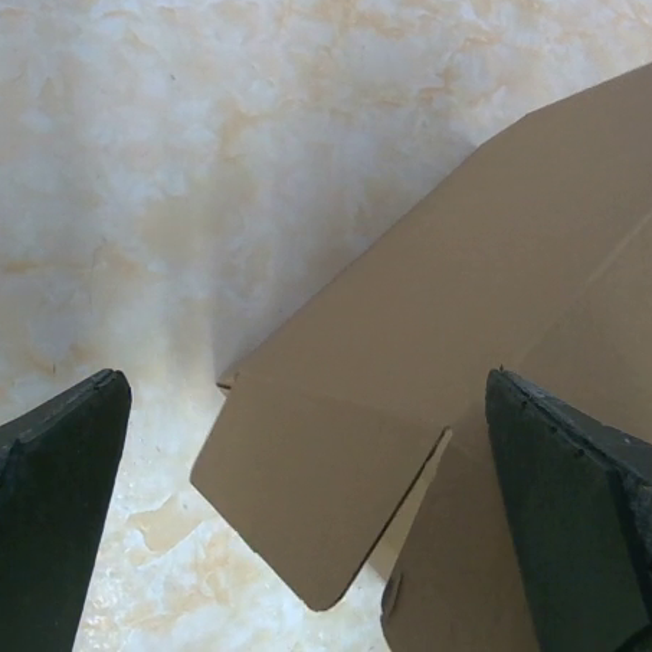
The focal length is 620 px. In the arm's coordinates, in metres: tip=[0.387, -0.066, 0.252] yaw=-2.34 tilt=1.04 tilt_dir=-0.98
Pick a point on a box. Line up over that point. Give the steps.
Box: pixel (648, 256)
Spot straight below the gripper: (175, 391)
Offset right in the image ≈ 0.098 m
Offset up in the image ≈ 0.037 m
Image right, in the arm's axes = (cos(yaw), sin(yaw)) = (cos(-2.34), sin(-2.34)) = (-0.696, -0.718)
Image up, in the arm's axes = (-sin(yaw), cos(yaw)) = (0.718, -0.696)
Move = offset right × image right + offset up × image up = 0.098 × (-0.696, -0.718) + 0.037 × (0.718, -0.696) = (-0.042, -0.096) m
Goal = tip + move = (0.387, -0.066) + (-0.042, -0.096) = (0.345, -0.162) m
Length of the move = √((-0.042)² + (-0.096)²) = 0.105 m
Lined up already (within 0.02 m)? 0.105 ≥ 0.02, so no
